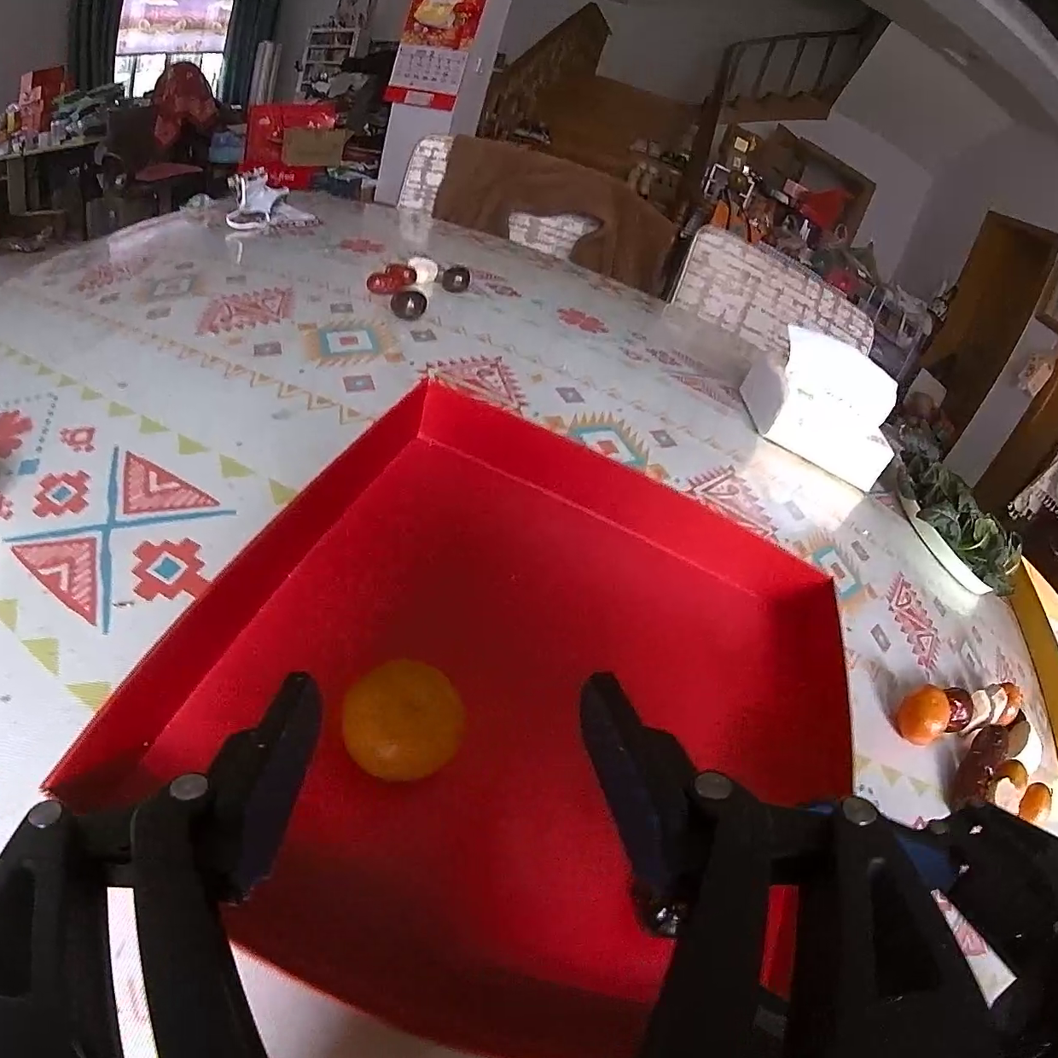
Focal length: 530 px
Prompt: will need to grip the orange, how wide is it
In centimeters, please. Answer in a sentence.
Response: I'd say 3.5 centimetres.

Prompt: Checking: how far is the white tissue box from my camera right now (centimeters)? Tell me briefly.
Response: Around 34.3 centimetres.

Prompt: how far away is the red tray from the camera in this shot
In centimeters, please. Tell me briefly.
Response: Looks like 24.5 centimetres.

